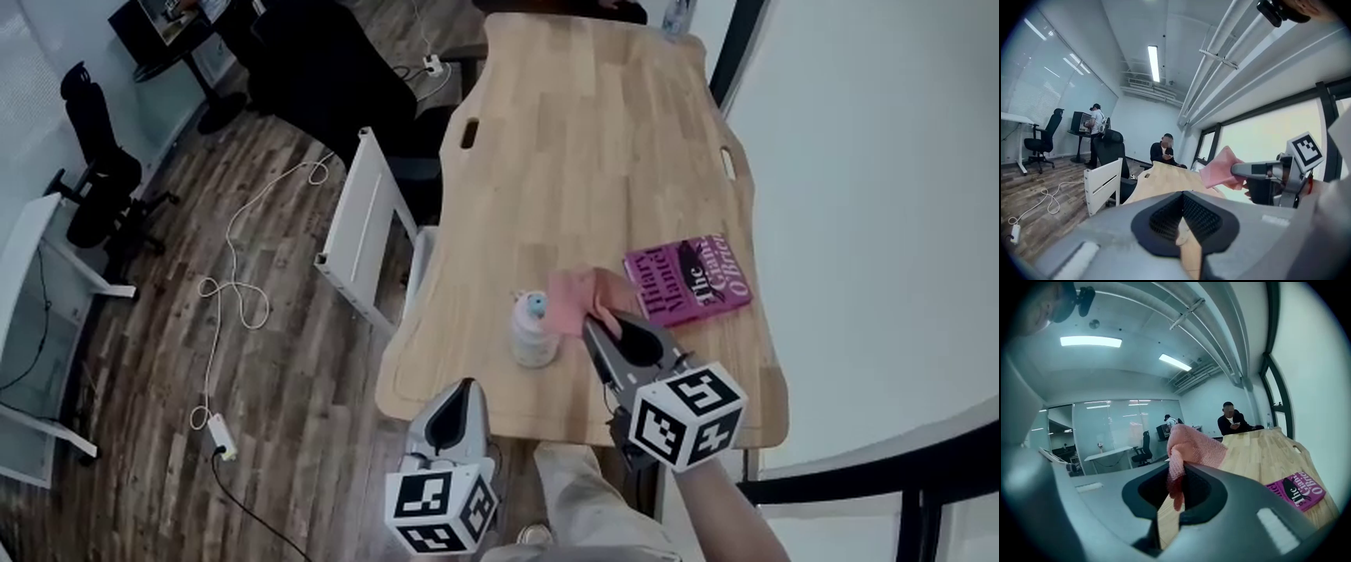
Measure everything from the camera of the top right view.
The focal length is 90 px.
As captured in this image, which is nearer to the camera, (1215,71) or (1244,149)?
(1215,71)

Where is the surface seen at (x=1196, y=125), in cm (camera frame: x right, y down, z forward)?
(56.5, -40.7, 242.4)

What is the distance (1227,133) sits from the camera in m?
1.47

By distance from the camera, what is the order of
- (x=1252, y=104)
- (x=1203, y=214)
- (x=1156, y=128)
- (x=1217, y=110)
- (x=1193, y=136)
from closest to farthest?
(x=1203, y=214) → (x=1252, y=104) → (x=1217, y=110) → (x=1193, y=136) → (x=1156, y=128)

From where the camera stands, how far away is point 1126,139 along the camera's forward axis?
333.2 centimetres

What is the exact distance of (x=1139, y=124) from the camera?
3.44 meters

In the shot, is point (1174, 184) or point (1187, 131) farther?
point (1187, 131)

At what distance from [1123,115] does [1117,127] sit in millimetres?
545

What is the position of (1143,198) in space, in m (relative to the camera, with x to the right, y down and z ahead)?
(-0.175, 0.309, 0.405)

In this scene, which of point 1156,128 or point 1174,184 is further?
point 1156,128

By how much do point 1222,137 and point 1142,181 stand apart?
60.68 inches

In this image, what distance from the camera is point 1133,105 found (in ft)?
11.33

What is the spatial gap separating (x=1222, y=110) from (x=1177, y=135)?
2488 mm

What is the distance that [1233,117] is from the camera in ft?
4.24

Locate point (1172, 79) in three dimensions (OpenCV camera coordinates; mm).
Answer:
(-143, -2118, 2764)

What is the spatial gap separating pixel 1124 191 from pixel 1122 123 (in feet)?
11.28

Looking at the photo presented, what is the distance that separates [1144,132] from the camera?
3444 mm

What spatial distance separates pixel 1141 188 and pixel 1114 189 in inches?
9.05

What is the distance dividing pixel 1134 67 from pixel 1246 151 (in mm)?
3963

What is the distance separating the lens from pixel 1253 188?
123mm

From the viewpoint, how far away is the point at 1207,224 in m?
0.06

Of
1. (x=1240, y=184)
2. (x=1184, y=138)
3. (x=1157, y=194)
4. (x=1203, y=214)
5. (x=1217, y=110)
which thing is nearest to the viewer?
(x=1203, y=214)

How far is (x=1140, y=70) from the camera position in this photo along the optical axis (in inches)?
104.10
